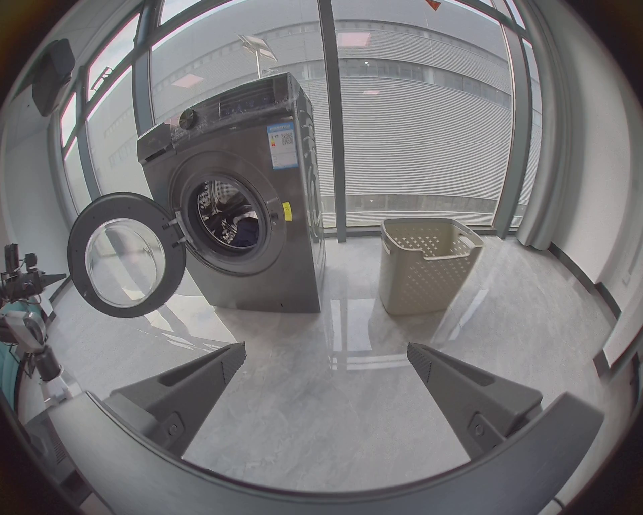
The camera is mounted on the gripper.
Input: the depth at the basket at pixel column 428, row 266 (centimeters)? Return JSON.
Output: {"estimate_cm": 52.9}
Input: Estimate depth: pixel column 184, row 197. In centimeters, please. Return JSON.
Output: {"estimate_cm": 46.9}
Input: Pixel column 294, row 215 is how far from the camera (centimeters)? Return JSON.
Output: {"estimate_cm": 47.9}
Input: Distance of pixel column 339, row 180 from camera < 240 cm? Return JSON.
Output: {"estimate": true}
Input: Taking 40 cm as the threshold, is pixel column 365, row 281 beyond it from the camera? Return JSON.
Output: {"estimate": true}
